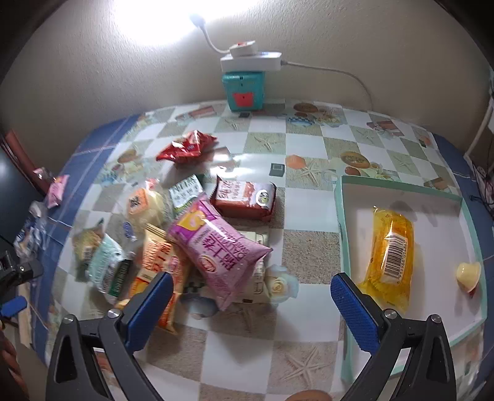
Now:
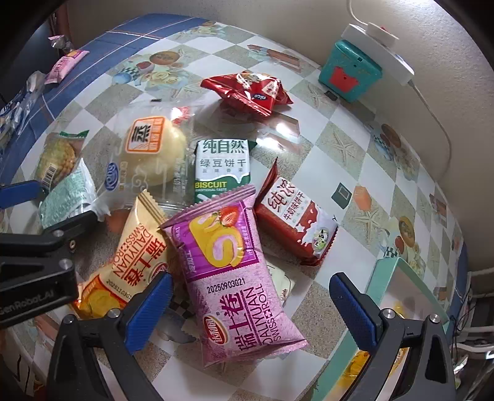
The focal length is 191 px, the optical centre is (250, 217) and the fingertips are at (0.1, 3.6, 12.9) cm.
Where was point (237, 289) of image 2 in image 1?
[208, 234]
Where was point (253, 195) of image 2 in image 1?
[205, 195]
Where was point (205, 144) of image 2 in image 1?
[173, 189]
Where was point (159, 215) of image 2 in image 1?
[161, 233]
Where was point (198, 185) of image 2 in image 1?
[177, 210]
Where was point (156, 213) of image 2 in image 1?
[159, 232]
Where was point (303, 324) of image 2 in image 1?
[295, 263]
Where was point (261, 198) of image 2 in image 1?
[214, 197]
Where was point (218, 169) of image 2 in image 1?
[185, 197]
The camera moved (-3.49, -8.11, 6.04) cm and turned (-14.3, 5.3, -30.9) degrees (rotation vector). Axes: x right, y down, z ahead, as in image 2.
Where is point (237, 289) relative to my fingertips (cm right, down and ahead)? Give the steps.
In image 1: (208, 234)
Lens distortion: small
Without the rotation = (208, 234) rotated by (14.3, -5.3, 30.9) degrees = (199, 158)
Disparity in y = 158 - 289 = -131 px
Pixels from centre = 158 - 217 = -59 px
Depth = (focal length × move down - pixels from centre × move ahead) / disparity = (191 × (-8.11) - (-59) × 6.04) / (-131) = (-1549.01 - (-356.36)) / (-131) = -1192.65 / (-131) = 9.1 cm
Right of the camera ≈ -0.7 cm
Down from the camera ≈ 3.6 cm
Offset = (right, down, depth) - fingertips = (-0.7, 3.6, 9.1) - (0.1, 3.6, 12.9) = (-0.8, 0.0, -3.8) cm
Is that point where the fingertips would close? maybe
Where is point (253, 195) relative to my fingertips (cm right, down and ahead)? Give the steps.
In image 1: (205, 195)
Lens distortion: small
Without the rotation = (205, 195) rotated by (14.3, -5.3, 30.9) degrees = (216, 118)
Disparity in y = 118 - 195 = -77 px
Pixels from centre = 118 - 217 = -99 px
Depth = (focal length × move down - pixels from centre × move ahead) / disparity = (191 × (-8.11) - (-99) × 6.04) / (-77) = (-1549.01 - (-597.96)) / (-77) = -951.05 / (-77) = 12.4 cm
Right of the camera = (x - centre x) × depth / focal length = (253 - 250) × 12.4 / 191 = 0.2 cm
Down from the camera = (y - centre y) × depth / focal length = (195 - 217) × 12.4 / 191 = -1.4 cm
Offset = (right, down, depth) - fingertips = (0.2, -1.4, 12.4) - (0.1, 3.6, 12.9) = (0.1, -5.0, -0.5) cm
Is that point where the fingertips would close? no
